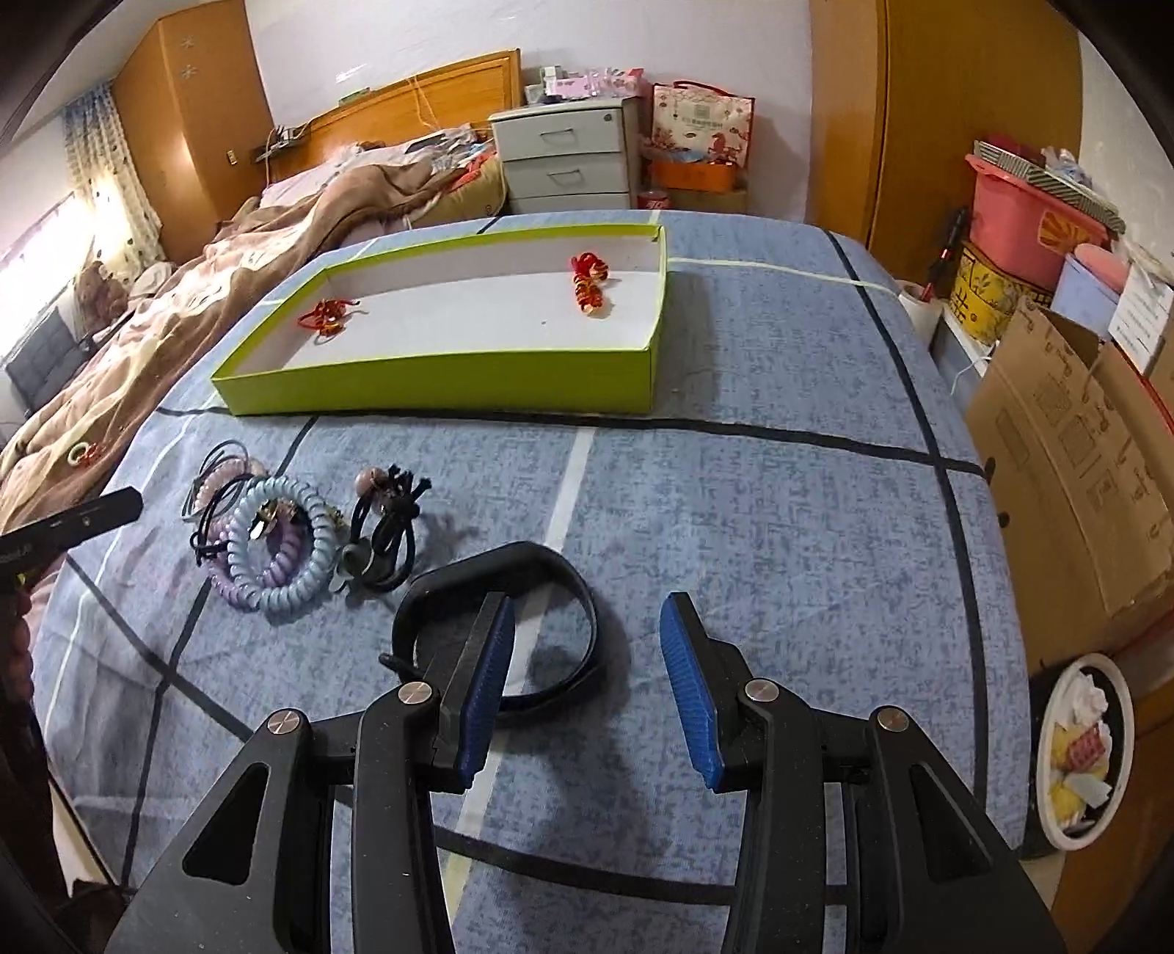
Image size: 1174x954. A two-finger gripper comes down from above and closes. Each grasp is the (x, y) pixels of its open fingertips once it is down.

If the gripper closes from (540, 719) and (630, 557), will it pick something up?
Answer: No

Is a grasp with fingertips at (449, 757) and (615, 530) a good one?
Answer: Yes

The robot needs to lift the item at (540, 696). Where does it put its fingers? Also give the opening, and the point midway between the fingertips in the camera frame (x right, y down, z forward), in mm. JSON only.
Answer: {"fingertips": [[508, 622], [601, 555]], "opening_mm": 36, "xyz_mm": [-9, 29, 138]}

